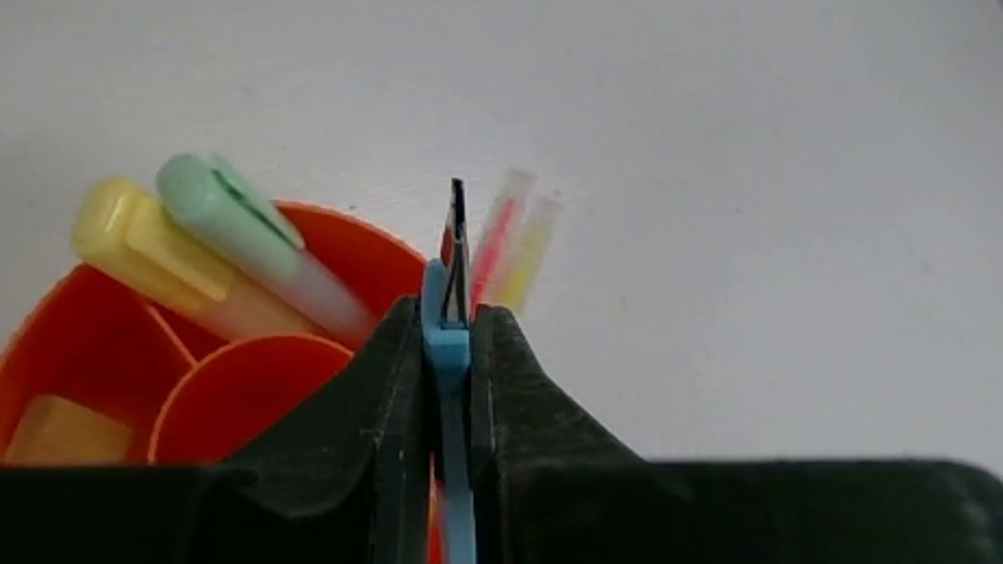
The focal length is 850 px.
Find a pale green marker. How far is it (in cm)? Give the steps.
Location: (244, 222)
Opposite edges: (243, 271), (288, 221)
Span in pixels = √((288 − 243)² + (271 − 221)²) = 67 px
Real span ≈ 1.8 cm
Depth = focal length × real span ÷ span in pixels = 850 × 1.8 ÷ 67 = 22.8 cm
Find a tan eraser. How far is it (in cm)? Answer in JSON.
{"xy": [64, 434], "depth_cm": 24.7}
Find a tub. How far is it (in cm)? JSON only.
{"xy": [35, 343], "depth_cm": 22.5}
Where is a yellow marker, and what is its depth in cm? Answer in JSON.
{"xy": [140, 246], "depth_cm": 21.0}
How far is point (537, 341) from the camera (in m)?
0.370
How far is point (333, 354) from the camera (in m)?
0.222
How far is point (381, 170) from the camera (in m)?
0.368
